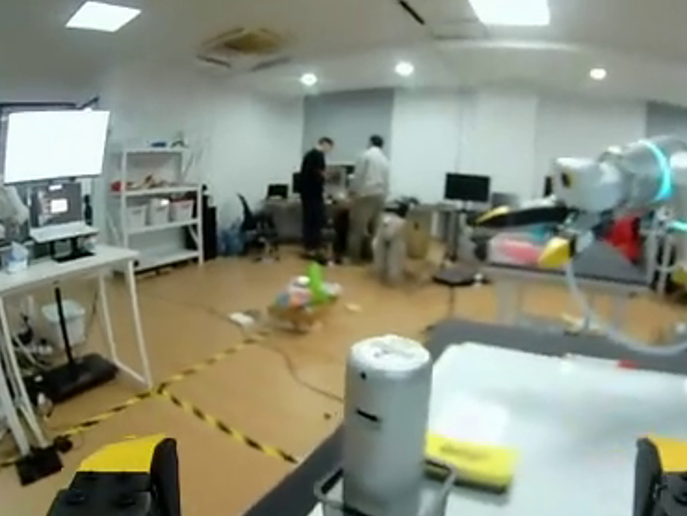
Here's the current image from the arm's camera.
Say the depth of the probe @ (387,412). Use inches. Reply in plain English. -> The depth of the probe @ (387,412) is 7.5 inches.
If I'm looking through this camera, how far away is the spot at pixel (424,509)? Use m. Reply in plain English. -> Along the camera's viewing axis, the spot at pixel (424,509) is 0.210 meters out.
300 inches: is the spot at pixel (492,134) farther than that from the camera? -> No.
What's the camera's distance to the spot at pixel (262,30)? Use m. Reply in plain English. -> The estimated depth of the spot at pixel (262,30) from the camera is 3.458 meters.
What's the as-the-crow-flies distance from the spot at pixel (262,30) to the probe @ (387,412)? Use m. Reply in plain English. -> A straight line from the spot at pixel (262,30) to the probe @ (387,412) would be 4.134 meters long.
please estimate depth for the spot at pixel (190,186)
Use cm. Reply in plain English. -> The z-distance from the camera to the spot at pixel (190,186) is 472.5 centimeters.
